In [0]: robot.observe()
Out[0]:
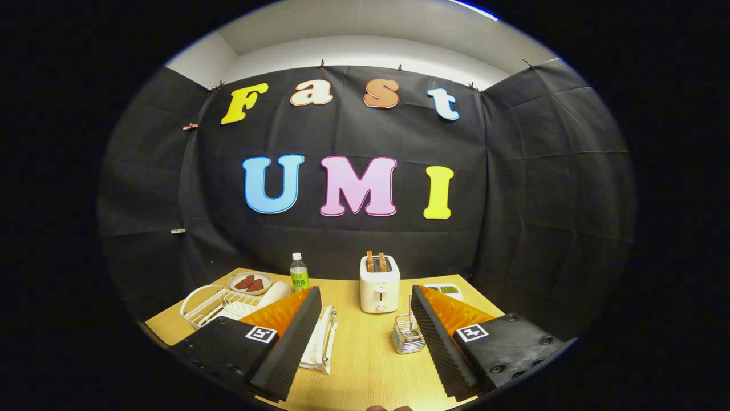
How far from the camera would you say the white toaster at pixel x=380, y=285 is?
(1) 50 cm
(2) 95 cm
1
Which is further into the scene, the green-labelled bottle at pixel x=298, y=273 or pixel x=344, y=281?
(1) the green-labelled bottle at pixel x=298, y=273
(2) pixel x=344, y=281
2
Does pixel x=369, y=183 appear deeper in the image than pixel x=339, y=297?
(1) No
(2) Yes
2
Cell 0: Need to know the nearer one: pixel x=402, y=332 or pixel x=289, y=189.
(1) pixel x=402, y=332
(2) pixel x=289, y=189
1
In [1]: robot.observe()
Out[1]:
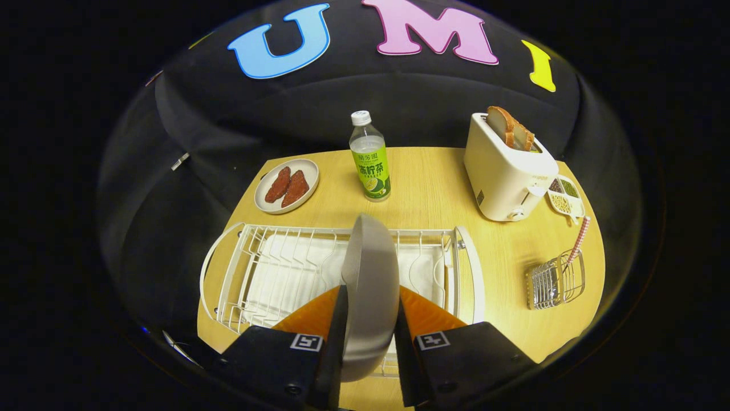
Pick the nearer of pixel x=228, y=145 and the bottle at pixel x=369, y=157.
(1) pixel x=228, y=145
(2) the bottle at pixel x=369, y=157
2
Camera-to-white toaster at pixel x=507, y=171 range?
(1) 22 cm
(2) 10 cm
1
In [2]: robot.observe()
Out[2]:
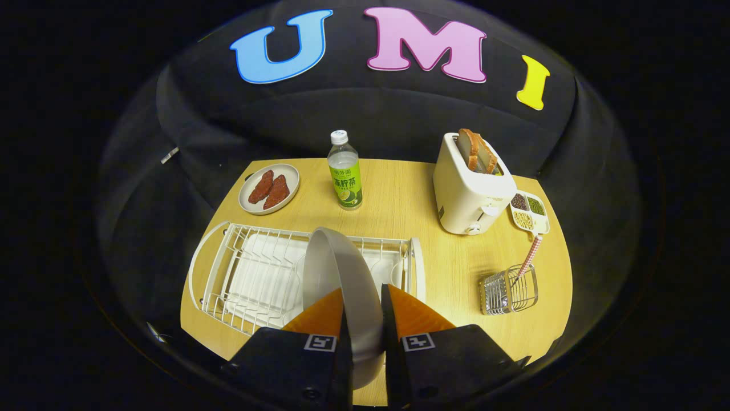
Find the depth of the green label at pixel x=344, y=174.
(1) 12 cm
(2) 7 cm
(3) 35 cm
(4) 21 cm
3
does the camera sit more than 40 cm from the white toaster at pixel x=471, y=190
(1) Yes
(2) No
2
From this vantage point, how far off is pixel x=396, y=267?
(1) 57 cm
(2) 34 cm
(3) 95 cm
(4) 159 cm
2
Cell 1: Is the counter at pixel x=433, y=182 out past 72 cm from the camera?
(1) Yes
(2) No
2
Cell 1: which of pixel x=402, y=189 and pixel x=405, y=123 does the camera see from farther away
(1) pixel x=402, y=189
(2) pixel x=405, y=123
2
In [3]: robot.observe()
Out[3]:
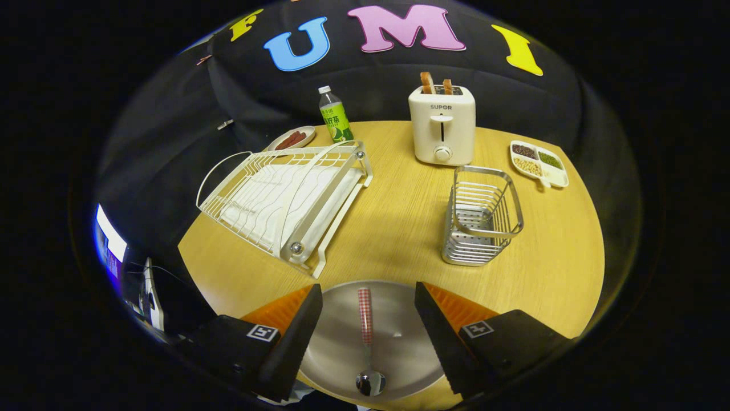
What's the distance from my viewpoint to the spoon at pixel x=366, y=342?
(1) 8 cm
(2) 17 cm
2
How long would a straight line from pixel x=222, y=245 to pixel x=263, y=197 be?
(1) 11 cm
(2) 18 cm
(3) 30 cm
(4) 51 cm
2
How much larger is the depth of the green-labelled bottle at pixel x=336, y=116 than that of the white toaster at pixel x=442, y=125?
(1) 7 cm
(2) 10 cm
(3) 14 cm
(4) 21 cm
3
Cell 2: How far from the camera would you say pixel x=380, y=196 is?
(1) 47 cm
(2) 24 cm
1
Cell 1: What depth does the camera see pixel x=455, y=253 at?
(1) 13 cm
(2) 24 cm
2
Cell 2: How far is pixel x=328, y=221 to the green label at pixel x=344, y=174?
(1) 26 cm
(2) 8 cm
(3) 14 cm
3
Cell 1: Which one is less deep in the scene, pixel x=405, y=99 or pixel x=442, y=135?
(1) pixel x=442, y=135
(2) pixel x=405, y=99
2
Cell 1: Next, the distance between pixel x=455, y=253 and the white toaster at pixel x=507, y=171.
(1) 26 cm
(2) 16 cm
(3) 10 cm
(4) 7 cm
2
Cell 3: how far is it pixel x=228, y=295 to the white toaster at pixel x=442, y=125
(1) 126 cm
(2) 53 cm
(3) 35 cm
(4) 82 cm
2
